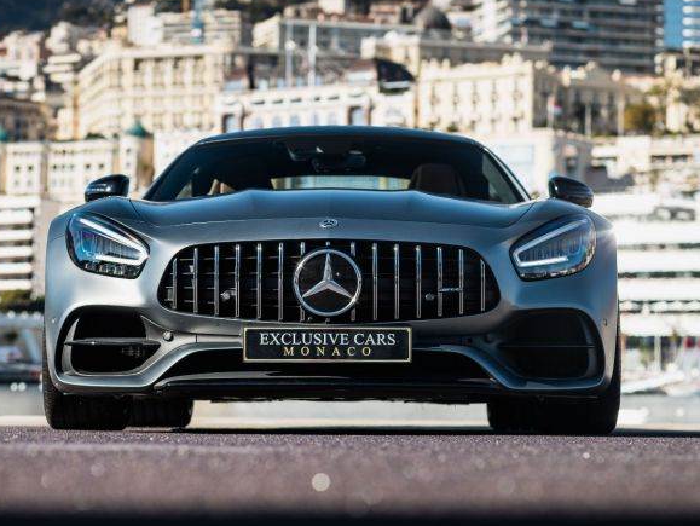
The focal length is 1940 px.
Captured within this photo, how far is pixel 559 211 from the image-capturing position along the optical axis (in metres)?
6.70

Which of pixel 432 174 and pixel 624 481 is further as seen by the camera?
pixel 432 174

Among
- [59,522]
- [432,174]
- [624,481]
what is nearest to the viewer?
[59,522]

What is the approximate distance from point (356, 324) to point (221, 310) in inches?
17.8

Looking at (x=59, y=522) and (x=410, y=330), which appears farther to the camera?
(x=410, y=330)

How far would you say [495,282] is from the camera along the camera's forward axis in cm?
638

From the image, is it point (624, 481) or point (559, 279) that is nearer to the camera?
point (624, 481)

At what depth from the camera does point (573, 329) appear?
646cm

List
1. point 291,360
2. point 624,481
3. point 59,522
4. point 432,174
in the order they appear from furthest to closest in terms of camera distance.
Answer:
point 432,174
point 291,360
point 624,481
point 59,522

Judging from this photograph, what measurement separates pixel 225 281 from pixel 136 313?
313 mm

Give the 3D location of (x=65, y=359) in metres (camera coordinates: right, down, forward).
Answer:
(-0.95, 0.32, 6.50)

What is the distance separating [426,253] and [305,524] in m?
3.57

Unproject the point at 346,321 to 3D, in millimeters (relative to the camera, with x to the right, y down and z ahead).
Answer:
(-12, 188, 6282)

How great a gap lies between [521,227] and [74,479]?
130 inches

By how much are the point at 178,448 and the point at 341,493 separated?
93cm

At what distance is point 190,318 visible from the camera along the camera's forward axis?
6.33 metres

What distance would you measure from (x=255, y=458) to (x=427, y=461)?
1.11 feet

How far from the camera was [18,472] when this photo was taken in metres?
3.51

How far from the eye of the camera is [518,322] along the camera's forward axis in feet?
20.8

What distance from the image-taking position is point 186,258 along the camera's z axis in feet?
21.0

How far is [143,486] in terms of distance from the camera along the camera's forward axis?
331cm

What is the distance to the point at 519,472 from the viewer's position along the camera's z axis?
11.7 ft

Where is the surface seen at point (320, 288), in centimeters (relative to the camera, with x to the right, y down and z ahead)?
(-9, 8, 628)
